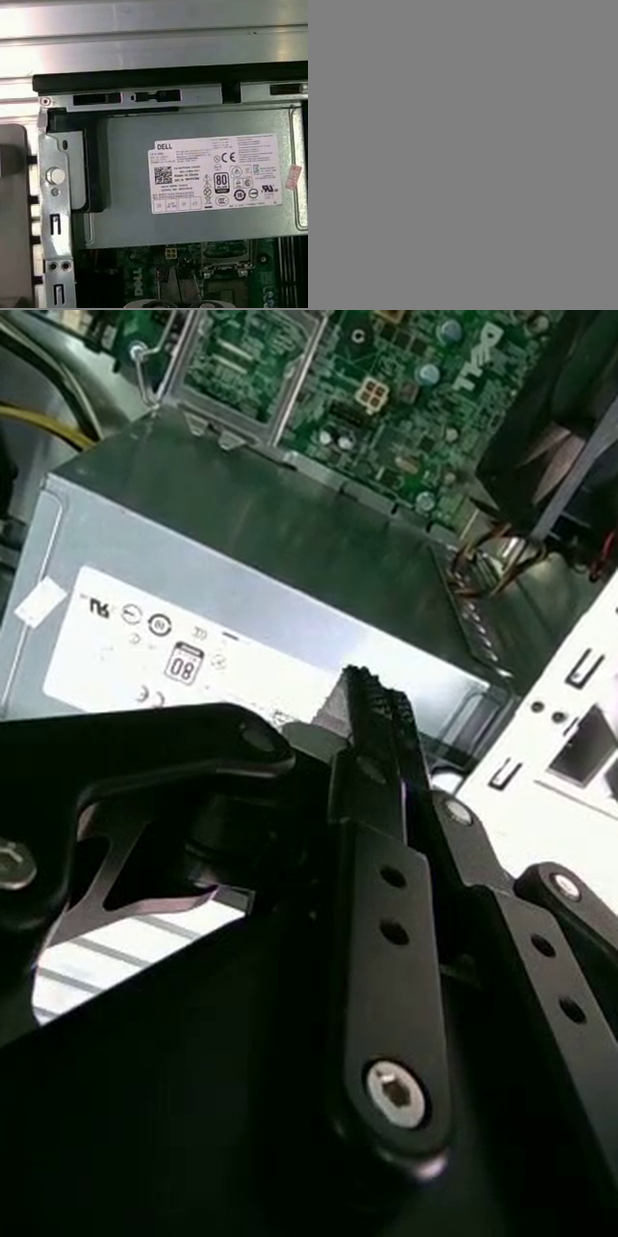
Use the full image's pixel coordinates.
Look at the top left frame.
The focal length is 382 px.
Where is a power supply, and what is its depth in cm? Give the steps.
Position in the image: (197, 184)
Edges: (104, 180), (295, 168)
Apparent span = √((295 - 104)² + (180 - 168)²) = 191 px
Actual span ≈ 11.3 cm
Distance = focal length × actual span / apparent span = 382 × 11.3 / 191 = 22.6 cm
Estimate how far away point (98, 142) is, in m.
0.220
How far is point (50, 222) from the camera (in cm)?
20.9
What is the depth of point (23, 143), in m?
0.378
